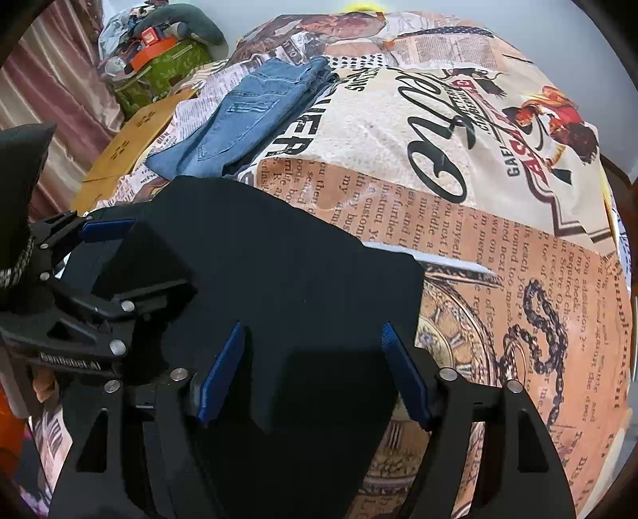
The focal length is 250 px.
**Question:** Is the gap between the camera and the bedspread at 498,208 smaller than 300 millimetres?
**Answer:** Yes.

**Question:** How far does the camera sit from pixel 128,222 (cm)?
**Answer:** 17.6 centimetres.

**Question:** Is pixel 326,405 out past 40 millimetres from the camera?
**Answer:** Yes.

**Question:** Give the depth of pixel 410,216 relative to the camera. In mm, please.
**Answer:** 178 millimetres.

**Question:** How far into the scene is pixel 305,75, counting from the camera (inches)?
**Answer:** 11.6 inches.

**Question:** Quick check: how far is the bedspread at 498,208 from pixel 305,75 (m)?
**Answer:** 0.321 metres.

